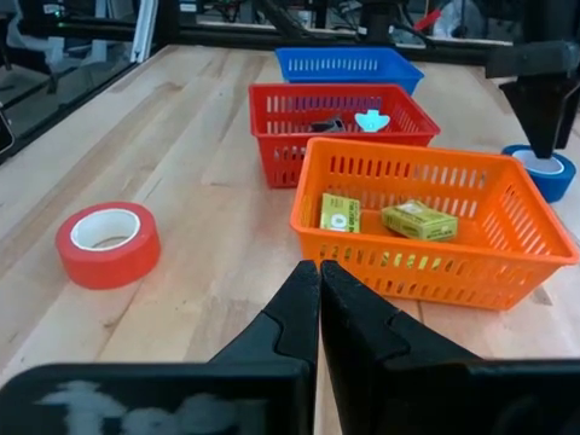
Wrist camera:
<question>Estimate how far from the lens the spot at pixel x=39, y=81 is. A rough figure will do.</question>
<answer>Looks like 271 centimeters.</answer>
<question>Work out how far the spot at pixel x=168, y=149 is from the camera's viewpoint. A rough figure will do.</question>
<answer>About 39 centimeters from the camera.</answer>
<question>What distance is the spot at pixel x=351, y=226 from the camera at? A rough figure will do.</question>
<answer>It's 28 centimeters away.</answer>
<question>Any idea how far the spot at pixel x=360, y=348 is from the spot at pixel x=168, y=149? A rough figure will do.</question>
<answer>About 37 centimeters, straight-line.</answer>
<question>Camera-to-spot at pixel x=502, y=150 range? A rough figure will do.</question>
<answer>It's roughly 42 centimeters from the lens.</answer>
